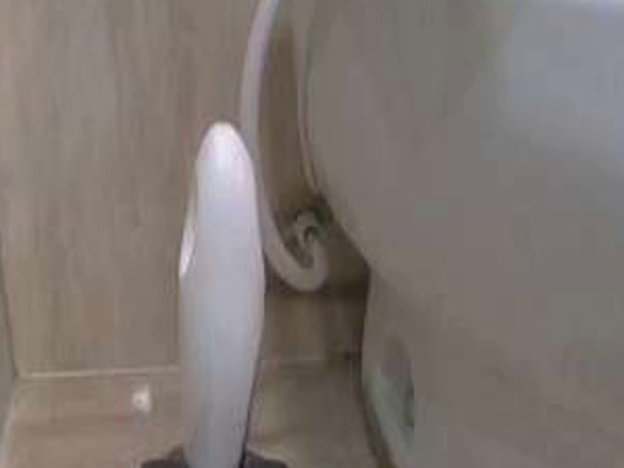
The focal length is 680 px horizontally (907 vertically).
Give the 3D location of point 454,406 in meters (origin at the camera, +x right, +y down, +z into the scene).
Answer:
(0.121, 0.115, 0.621)

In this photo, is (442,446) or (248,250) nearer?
(248,250)

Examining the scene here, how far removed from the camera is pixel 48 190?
709 mm

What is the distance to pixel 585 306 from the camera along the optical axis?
0.378 meters

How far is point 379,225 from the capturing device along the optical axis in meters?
0.557

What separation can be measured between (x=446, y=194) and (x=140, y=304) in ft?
1.367

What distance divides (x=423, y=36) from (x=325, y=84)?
0.504 ft

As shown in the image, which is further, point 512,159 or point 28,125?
point 28,125

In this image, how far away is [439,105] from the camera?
0.445 m

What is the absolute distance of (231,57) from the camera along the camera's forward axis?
75.9cm

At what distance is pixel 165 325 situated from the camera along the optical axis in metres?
0.769

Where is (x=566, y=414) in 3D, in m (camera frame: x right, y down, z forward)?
(0.154, 0.085, 0.449)

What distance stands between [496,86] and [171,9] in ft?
1.419

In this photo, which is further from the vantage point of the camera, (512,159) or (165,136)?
(165,136)

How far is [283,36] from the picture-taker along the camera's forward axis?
2.226 feet

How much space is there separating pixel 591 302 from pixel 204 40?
0.490 meters

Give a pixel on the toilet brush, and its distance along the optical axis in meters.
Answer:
[217,325], 0.150 meters

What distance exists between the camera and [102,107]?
711mm
